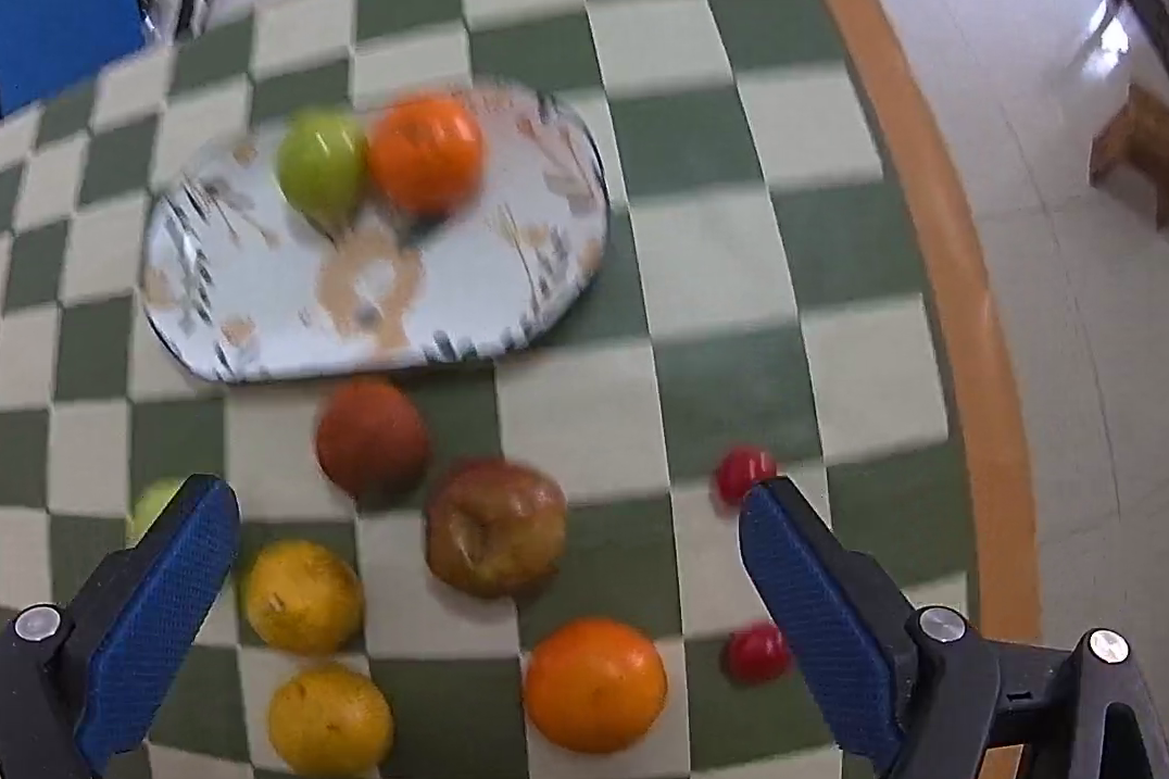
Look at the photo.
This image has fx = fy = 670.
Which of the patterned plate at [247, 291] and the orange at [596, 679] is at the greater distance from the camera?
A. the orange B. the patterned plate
B. the patterned plate
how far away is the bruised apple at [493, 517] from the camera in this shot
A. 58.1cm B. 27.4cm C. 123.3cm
B. 27.4cm
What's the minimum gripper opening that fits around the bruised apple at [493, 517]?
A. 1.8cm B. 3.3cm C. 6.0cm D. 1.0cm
C. 6.0cm
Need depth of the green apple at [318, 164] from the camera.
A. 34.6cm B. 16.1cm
A. 34.6cm
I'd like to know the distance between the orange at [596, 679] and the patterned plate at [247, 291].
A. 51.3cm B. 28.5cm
B. 28.5cm
